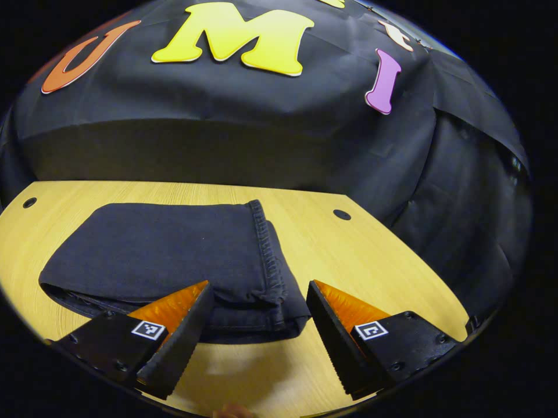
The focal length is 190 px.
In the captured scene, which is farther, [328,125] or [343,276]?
[328,125]

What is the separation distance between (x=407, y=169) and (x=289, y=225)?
603 mm

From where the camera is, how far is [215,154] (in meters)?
0.377

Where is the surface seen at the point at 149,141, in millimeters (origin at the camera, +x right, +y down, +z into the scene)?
(-265, -163, 294)

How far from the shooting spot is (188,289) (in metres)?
0.119

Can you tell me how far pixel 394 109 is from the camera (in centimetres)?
42.5

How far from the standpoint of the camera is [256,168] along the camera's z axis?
0.436m

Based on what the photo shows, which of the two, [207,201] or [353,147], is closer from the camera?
[207,201]

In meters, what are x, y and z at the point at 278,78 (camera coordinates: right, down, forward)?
(0.007, -0.314, 0.301)

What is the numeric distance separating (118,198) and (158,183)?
10.6 cm

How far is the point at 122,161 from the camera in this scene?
293 millimetres

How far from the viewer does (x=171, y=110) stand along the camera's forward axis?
271 mm

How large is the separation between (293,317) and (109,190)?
0.456m

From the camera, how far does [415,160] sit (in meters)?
0.600

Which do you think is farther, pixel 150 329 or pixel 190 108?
pixel 190 108

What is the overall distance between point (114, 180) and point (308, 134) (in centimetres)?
49.2

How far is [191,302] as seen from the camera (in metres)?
0.102

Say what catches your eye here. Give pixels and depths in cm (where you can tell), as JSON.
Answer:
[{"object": "jeans", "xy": [167, 255]}, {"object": "table", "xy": [387, 267], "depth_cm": 31.7}, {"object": "stitched cuff hem", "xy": [266, 255]}]
